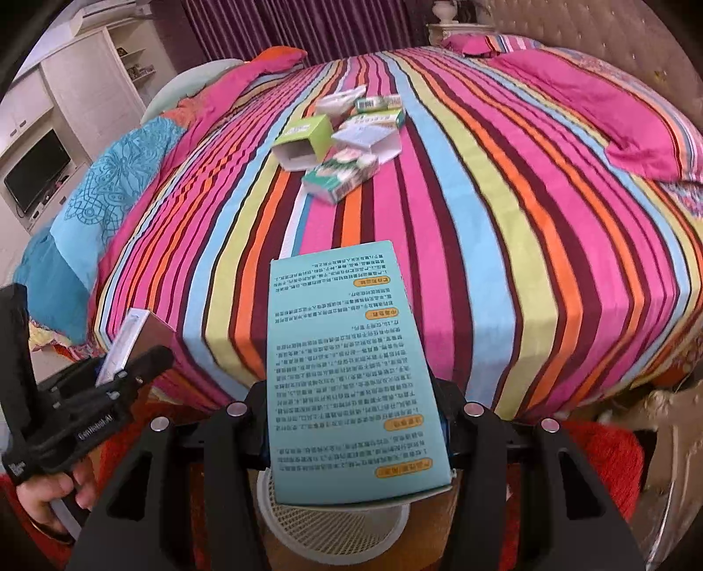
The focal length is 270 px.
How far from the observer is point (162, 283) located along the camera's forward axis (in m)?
0.284

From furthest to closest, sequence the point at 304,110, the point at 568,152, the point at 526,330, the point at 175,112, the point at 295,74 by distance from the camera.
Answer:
1. the point at 295,74
2. the point at 175,112
3. the point at 304,110
4. the point at 568,152
5. the point at 526,330

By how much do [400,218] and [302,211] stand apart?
108 millimetres

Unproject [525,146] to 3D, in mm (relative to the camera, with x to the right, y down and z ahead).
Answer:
(219, -185, 258)

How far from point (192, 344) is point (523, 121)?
0.536 metres

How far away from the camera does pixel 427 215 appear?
22.4 cm

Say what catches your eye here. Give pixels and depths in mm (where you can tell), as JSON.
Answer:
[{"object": "teal box", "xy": [352, 374], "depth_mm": 71}, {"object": "blue blanket", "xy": [106, 185]}, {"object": "TV cabinet", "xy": [40, 171]}]

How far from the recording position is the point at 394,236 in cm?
21.9

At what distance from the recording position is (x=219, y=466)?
2.00 inches

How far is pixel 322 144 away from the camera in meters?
0.314

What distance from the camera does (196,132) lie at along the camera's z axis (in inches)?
23.65

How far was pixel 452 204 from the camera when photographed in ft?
0.738

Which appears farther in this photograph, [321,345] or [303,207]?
[303,207]

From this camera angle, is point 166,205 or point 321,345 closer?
point 321,345

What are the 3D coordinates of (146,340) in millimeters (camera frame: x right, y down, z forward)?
(-145, 35, 144)

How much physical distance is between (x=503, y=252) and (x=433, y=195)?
0.089m

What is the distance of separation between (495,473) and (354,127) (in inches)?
14.38

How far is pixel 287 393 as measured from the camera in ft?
0.228
